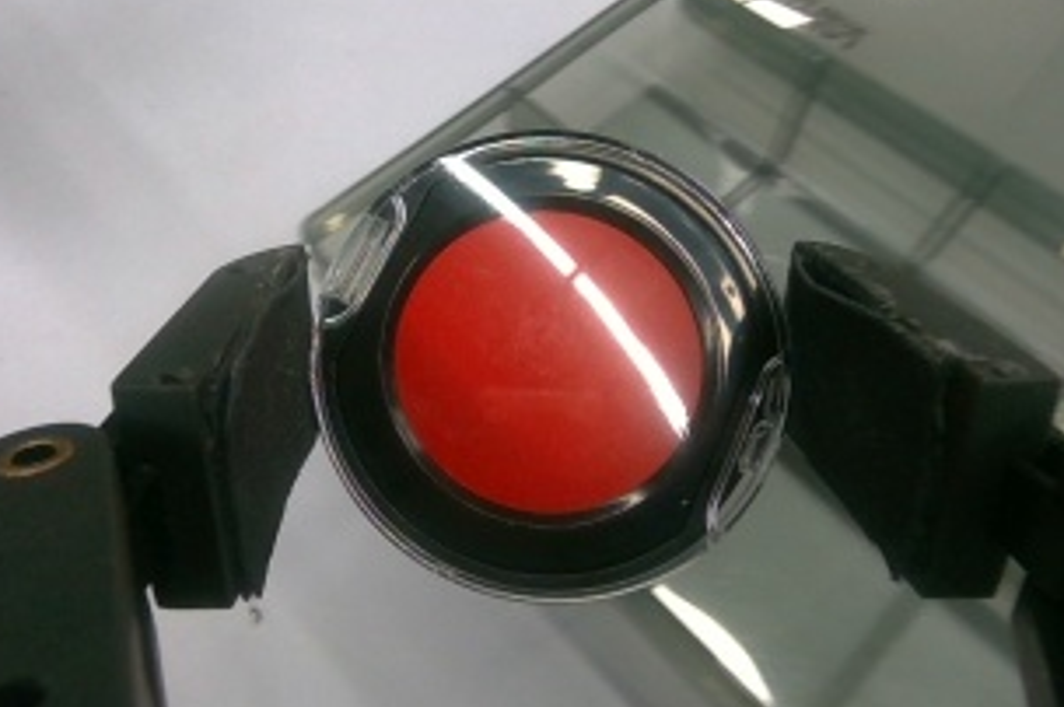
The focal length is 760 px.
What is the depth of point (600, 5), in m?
0.260
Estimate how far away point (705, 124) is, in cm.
23.1
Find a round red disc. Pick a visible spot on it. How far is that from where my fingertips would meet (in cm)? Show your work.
Where the fingertips would meet: pixel (551, 373), depth ≈ 11.2 cm
Round red disc: pixel (547, 330), depth ≈ 8.7 cm
Forward = object depth - fingertip depth = 8.7 - 11.2 = -2.5 cm
Right of the fingertips ≈ -0.2 cm
Down from the fingertips ≈ -0.7 cm
Straight-line distance = √(forward² + right² + down²) = √((-2.5)² + (-0.2)² + (-0.7)²) = 2.6 cm
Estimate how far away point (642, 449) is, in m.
0.083
